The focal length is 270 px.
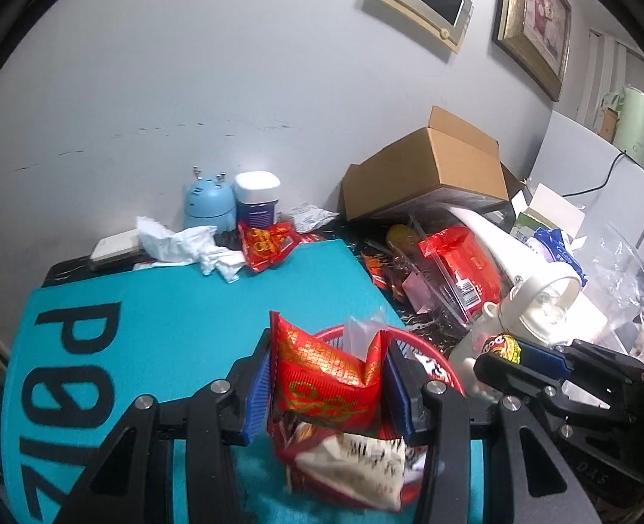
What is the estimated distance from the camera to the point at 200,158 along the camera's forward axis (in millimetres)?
367

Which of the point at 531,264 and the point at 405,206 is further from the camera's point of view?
the point at 405,206

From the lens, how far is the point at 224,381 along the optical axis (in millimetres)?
77

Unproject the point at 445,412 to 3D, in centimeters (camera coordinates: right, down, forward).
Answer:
(3.6, 4.4, 6.2)

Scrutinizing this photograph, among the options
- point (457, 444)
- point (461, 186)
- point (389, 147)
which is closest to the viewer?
point (457, 444)

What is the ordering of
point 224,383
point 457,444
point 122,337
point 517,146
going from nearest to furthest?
point 457,444 → point 224,383 → point 122,337 → point 517,146

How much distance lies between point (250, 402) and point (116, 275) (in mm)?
379

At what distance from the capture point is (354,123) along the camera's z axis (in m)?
0.438

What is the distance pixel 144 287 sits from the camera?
31.2 cm

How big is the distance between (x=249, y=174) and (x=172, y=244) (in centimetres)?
16.7

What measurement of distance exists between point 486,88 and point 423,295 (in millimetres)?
584

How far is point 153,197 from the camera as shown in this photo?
0.365 metres

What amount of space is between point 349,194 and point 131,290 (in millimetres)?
409

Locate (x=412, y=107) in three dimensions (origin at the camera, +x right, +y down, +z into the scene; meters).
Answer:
(0.184, -0.318, 0.454)

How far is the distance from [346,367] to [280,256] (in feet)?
0.961

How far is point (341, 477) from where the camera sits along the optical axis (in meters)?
0.114

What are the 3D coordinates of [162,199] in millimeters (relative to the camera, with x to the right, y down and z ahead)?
(-266, -106, 376)

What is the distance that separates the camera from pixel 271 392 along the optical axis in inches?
3.70

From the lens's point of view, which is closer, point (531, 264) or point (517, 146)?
point (531, 264)

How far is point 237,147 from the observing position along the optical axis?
1.259 feet

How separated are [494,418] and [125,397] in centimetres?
31.2

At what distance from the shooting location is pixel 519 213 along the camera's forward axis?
0.396 m
